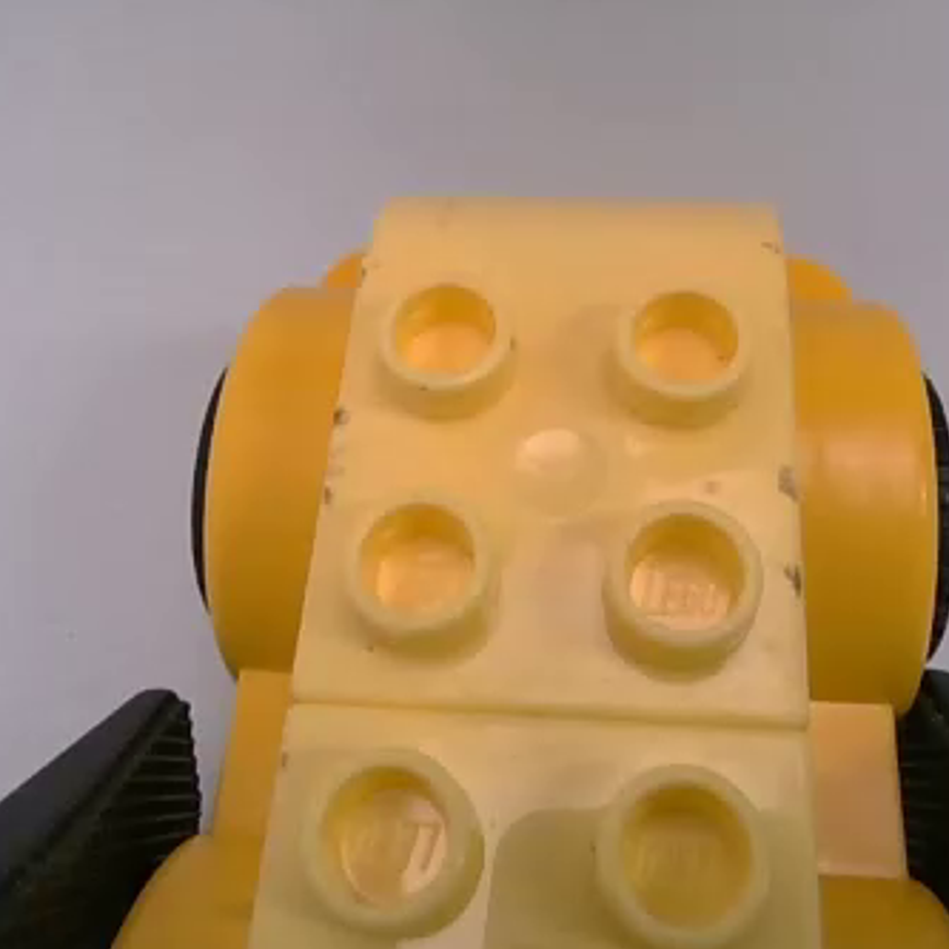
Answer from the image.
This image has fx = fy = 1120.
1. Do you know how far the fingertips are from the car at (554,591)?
3.1 cm
